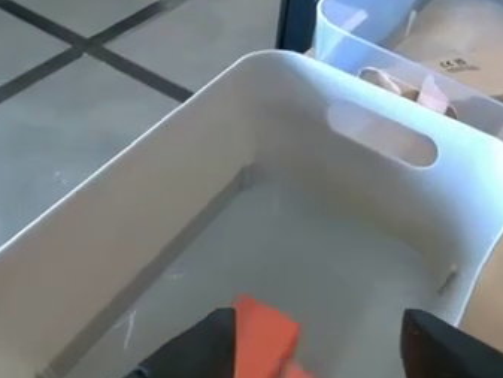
### How far do I shift left or right to line up with the white bin at (244, 205)?
(A) right by 3.2 centimetres
(B) left by 3.2 centimetres
B

### The white bin at (244, 205): how far in front of the fingers, along the direction the hand points?
(A) 152.9 centimetres
(B) 34.5 centimetres
(C) 16.4 centimetres
(D) 72.6 centimetres
C

